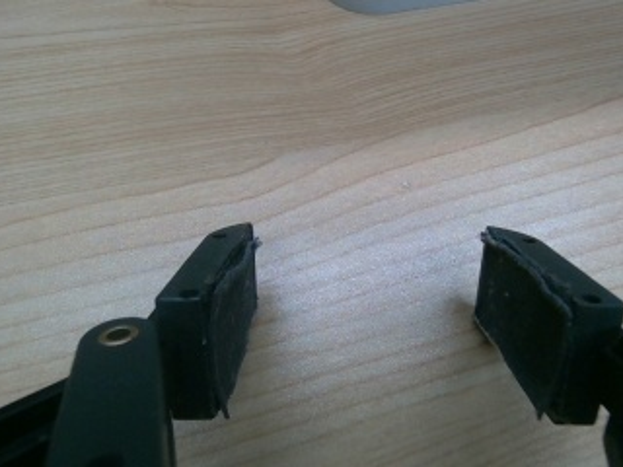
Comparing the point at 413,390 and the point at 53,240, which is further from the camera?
the point at 53,240

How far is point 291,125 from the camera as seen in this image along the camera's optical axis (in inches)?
5.52

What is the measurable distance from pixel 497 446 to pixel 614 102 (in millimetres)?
124

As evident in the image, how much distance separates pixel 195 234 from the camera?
120mm

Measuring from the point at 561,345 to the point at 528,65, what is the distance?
12.5 centimetres

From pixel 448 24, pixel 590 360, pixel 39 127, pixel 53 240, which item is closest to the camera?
pixel 590 360

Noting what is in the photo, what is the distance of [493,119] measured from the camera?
0.139m

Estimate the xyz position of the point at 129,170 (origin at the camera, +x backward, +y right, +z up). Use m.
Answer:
(-0.133, -0.056, 0.020)

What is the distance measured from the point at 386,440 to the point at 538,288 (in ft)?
0.157

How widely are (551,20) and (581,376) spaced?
157 mm

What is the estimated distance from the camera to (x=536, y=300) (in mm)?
72

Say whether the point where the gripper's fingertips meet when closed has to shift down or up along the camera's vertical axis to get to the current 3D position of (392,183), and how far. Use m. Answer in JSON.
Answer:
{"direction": "up", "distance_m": 0.023}

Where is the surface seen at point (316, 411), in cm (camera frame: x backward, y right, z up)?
(-9.6, 0.1, -4.1)

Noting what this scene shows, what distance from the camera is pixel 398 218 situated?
0.121 metres

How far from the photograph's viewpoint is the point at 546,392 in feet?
0.228

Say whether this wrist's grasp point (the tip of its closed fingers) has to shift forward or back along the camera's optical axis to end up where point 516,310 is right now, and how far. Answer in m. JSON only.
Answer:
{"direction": "back", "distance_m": 0.036}

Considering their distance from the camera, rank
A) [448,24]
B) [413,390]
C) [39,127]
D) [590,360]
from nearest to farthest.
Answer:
1. [590,360]
2. [413,390]
3. [39,127]
4. [448,24]

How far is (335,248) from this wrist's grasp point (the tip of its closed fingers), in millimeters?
9

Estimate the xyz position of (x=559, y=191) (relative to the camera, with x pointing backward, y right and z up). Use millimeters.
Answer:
(-124, 75, 13)

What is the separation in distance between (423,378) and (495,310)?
2.6 cm

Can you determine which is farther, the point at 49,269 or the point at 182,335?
the point at 49,269

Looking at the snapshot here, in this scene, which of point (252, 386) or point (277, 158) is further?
point (277, 158)

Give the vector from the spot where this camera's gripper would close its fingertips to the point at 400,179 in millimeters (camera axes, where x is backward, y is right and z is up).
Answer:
(-15, 13, 24)

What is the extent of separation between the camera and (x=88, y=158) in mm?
135

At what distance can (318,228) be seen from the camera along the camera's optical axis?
120 mm

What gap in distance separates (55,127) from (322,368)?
4.64 inches

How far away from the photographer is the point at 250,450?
3.65 inches
